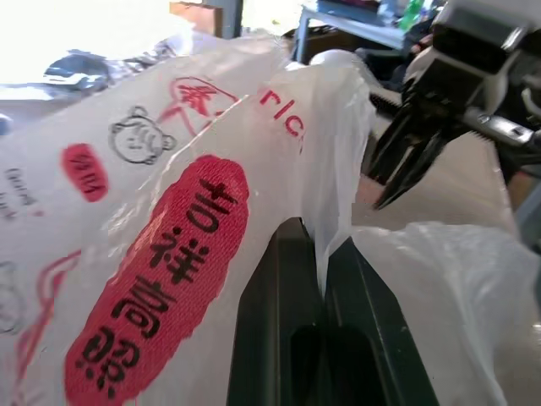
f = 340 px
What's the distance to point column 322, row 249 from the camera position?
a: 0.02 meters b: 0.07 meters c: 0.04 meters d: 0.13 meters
b
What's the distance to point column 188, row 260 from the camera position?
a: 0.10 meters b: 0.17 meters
a
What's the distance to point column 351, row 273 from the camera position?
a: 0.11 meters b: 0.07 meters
b
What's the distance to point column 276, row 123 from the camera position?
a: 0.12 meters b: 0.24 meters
a
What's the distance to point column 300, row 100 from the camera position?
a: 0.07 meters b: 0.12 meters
b
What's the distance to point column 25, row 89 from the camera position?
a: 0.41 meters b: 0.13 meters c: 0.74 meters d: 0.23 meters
a
